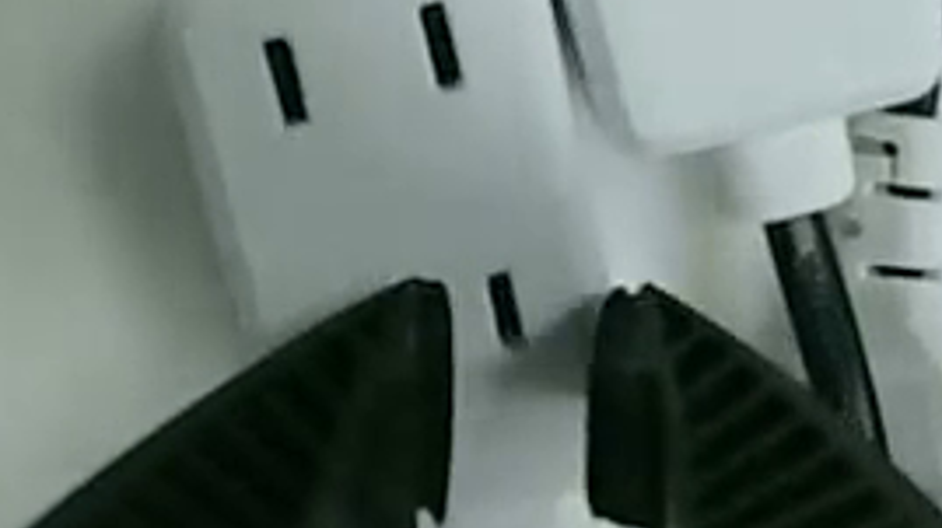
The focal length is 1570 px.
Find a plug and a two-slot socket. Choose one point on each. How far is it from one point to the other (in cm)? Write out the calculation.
Plug: pixel (376, 96), depth ≈ 13.0 cm
Two-slot socket: pixel (435, 33), depth ≈ 13.0 cm
Gap across the image ≈ 0.7 cm
Depth gap = 13.0 - 13.0 = 0.0 cm
Total distance = √(gap across the image² + depth gap²) = √(0.7² + 0.0²) = 0.7 cm
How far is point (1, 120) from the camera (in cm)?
14.6
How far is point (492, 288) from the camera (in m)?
0.14
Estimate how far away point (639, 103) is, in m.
0.13
